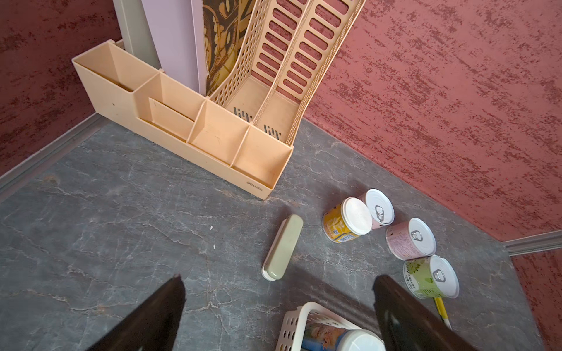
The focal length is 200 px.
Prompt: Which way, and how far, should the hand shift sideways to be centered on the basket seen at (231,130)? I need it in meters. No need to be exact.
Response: Left: 0.09 m.

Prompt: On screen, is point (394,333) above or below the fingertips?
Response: Below.

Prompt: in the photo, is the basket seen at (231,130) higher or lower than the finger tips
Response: Higher.

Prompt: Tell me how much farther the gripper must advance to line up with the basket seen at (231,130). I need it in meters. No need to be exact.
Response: ~0.29 m.

